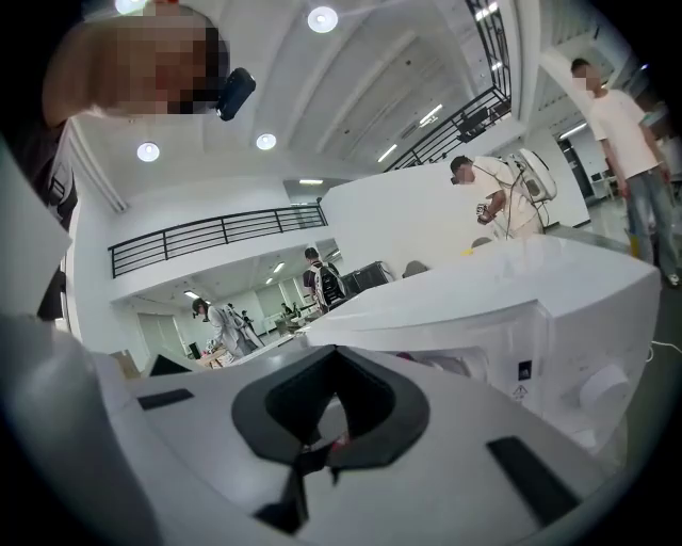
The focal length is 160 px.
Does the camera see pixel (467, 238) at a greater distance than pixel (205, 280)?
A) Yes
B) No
B) No
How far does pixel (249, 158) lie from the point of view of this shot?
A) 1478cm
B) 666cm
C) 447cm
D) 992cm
C) 447cm
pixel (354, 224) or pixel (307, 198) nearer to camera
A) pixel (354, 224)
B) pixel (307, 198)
A) pixel (354, 224)
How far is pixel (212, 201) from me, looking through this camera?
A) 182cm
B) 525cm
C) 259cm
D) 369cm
D) 369cm
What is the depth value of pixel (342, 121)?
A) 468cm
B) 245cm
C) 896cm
A) 468cm
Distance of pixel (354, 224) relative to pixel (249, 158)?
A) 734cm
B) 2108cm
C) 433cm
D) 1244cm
C) 433cm
